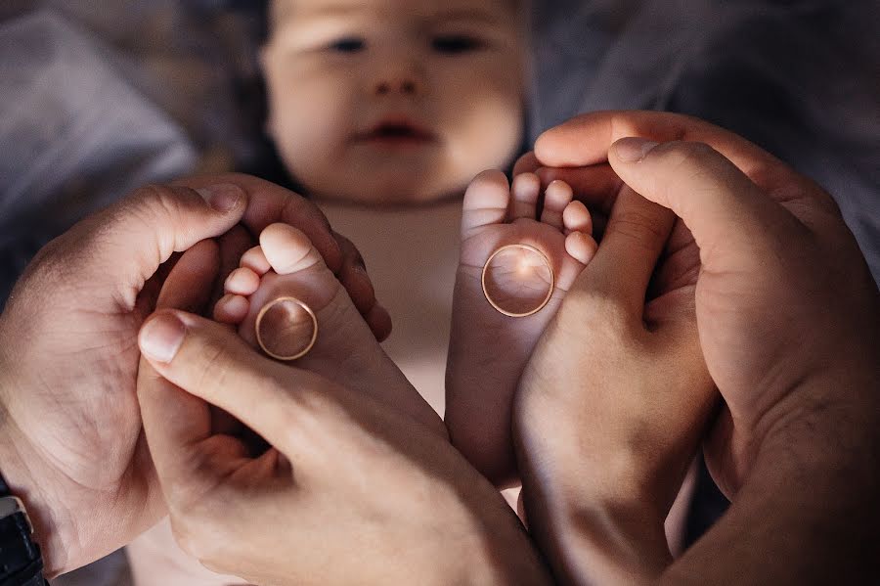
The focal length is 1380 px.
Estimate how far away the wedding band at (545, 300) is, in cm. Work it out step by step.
Endpoints: (517, 243), (517, 318)
True span ≈ 2.2 cm
Span in pixels = 318 − 243 = 75 px
Depth = focal length × true span ÷ span in pixels = 1380 × 2.2 ÷ 75 = 40.5 cm
